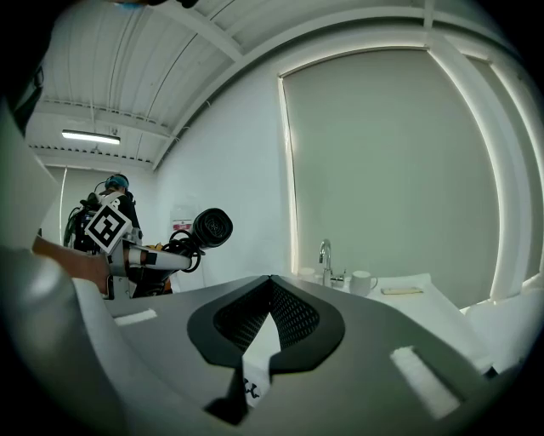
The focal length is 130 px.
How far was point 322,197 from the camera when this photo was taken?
2.427ft

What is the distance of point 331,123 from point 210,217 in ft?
3.017

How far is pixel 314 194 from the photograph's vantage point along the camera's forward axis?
76.7 cm

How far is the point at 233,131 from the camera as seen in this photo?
977 millimetres

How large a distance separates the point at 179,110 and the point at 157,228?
7.870 feet

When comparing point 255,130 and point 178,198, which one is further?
point 178,198

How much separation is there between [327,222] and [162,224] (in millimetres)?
2777

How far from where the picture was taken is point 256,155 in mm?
831

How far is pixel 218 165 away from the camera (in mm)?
1052

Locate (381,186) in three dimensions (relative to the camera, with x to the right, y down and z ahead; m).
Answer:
(0.588, -0.158, 0.568)

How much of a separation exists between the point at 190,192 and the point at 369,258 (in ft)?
5.689

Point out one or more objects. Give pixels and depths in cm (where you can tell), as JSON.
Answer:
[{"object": "sink counter", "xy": [421, 305]}, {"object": "hair dryer", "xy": [210, 227], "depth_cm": 21.0}]

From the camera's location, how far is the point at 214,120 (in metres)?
1.164

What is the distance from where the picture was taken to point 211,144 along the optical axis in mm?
1153

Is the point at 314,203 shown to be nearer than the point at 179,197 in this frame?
Yes

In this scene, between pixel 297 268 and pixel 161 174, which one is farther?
pixel 161 174

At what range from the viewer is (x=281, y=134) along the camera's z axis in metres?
0.802

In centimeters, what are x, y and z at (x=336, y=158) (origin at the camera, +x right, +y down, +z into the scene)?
(38.2, -34.1, 69.6)
